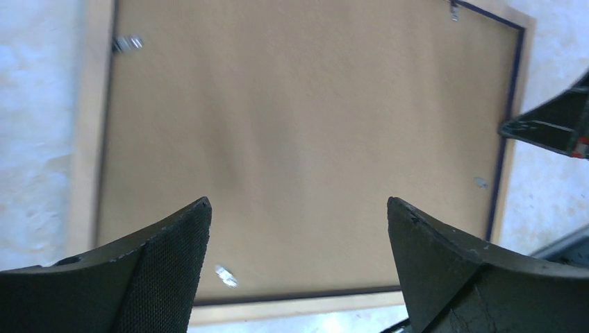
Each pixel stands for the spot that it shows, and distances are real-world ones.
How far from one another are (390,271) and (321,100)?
7.84 inches

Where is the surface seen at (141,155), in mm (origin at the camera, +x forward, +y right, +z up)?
(224, -119, 9)

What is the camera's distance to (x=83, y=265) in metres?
0.069

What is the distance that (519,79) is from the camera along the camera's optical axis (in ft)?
1.239

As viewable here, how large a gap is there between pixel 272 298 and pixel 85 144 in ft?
0.651

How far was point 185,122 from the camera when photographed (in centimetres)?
23.4

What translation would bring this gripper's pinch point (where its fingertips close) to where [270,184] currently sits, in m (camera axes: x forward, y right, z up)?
(0.116, -0.026, 0.003)

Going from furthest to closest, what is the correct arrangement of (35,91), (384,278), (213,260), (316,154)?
(384,278), (316,154), (213,260), (35,91)

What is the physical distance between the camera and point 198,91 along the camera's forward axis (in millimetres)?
235

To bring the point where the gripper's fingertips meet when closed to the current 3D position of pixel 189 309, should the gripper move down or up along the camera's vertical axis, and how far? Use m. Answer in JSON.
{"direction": "down", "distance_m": 0.039}

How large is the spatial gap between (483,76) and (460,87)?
1.60 inches

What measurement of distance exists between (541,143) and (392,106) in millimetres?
172

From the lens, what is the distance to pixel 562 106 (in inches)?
11.86

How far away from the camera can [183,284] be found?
113 mm

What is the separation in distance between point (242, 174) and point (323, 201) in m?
0.082

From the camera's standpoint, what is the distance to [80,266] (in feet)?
0.216

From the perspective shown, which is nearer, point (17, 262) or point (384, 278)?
point (17, 262)

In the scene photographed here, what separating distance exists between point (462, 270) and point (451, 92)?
306mm

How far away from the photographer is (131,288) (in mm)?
78

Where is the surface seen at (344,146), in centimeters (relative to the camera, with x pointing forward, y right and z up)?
(28.7, 4.3, 2.0)

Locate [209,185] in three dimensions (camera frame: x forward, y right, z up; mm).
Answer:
(245, -74, -16)

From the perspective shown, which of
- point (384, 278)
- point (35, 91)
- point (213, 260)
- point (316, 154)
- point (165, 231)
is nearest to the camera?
point (165, 231)

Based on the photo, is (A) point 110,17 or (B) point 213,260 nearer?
(A) point 110,17

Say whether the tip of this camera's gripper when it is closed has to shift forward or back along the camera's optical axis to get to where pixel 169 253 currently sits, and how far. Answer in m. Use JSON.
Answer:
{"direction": "back", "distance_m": 0.048}

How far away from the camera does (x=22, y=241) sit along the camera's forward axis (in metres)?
0.201

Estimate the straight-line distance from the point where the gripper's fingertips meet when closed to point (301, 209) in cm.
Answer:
13.1

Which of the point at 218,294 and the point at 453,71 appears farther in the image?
the point at 453,71
